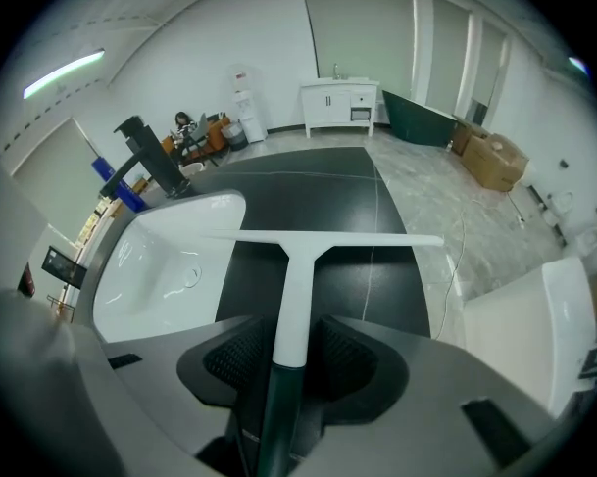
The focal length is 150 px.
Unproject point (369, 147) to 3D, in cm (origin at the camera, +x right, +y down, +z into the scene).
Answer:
(90.2, -116.7, 163.5)

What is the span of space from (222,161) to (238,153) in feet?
0.96

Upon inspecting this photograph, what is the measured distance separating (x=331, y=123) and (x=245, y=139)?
1.37 metres

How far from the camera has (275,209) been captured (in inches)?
7.22

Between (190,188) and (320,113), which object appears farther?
(320,113)

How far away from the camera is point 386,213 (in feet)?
0.52

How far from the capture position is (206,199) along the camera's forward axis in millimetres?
228

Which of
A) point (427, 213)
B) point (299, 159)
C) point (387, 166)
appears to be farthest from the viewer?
point (387, 166)

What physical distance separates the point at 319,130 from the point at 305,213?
258.0 cm

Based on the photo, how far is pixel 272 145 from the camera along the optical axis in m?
2.02

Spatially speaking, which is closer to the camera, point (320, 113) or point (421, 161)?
point (421, 161)

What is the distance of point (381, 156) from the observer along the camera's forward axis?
59.03 inches

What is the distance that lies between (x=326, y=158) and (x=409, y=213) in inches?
46.05

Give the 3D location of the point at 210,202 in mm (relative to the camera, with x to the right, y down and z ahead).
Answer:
(-148, -62, 224)

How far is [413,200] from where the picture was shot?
1.10m

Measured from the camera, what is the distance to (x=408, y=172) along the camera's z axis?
129.7 centimetres

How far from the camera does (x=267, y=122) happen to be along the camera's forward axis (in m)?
2.16

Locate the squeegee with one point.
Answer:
(295, 244)
